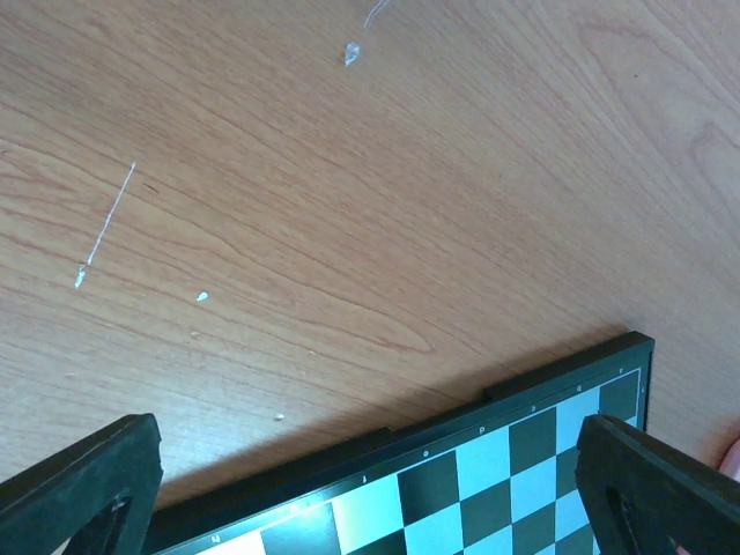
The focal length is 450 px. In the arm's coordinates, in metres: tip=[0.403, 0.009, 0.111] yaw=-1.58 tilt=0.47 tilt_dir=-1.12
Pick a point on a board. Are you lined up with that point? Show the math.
Board: pixel (476, 480)
Where the gripper would land: (269, 315)
Gap right in the image ≈ 0.096 m
Gap up in the image ≈ -0.094 m
Image right, in the arm's axes = (cos(yaw), sin(yaw)) = (cos(-1.58), sin(-1.58)) = (-0.009, -1.000)
Image up, in the arm's axes = (-sin(yaw), cos(yaw)) = (1.000, -0.009)
Move = gap right · image right + gap up · image up = 0.096 · (-0.009, -1.000) + (-0.094) · (1.000, -0.009) = (-0.095, -0.095) m
Target = tip + move = (0.403, 0.009) + (-0.095, -0.095) = (0.308, -0.086) m
Distance to move = √((-0.095)² + (-0.095)²) = 0.134 m
Lined up (within 0.02 m)? 0.134 ≥ 0.02, so no
